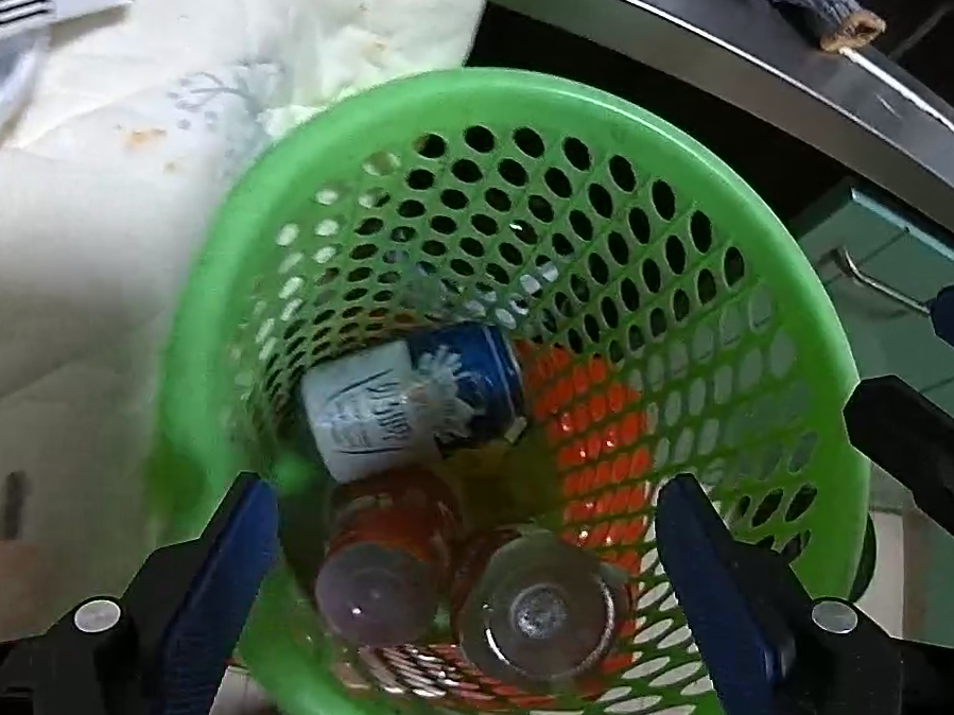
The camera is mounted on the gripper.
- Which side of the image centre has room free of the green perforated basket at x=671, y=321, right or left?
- left
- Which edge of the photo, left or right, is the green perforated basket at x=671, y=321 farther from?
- left
